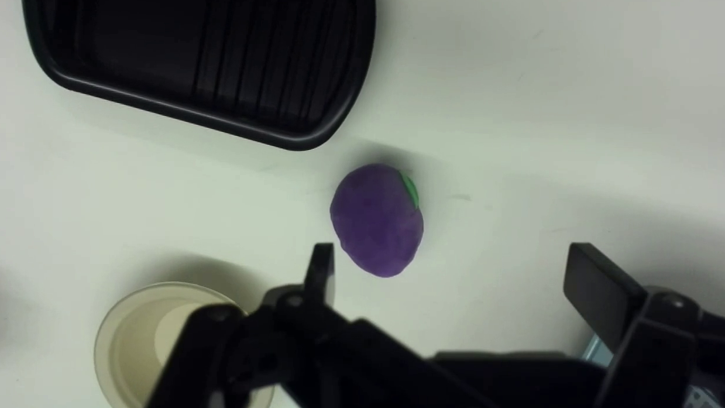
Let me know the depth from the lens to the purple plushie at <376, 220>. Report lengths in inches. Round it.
Depth: 12 in.
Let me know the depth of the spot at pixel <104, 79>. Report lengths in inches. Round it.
Looks like 13 in.
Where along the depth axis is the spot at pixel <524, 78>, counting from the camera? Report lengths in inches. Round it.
It's about 13 in away.
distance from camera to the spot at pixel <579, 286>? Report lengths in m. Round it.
Estimated at 0.15 m.
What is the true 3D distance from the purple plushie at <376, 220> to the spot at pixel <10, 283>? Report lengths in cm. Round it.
Best guess: 36 cm.
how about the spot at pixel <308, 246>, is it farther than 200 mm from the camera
yep
